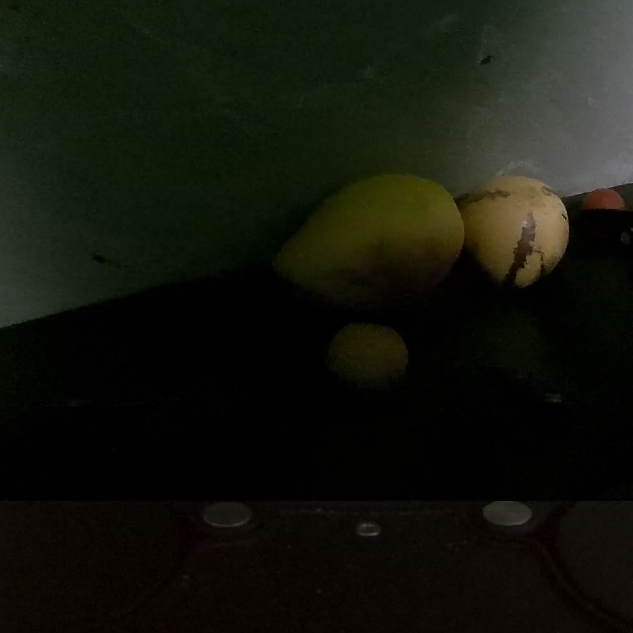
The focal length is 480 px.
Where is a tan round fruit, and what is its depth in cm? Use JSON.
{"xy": [516, 221], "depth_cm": 17.5}
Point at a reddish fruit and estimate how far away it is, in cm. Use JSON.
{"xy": [605, 198], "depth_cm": 21.3}
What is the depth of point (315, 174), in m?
0.18
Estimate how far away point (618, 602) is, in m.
0.04
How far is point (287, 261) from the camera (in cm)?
16.9
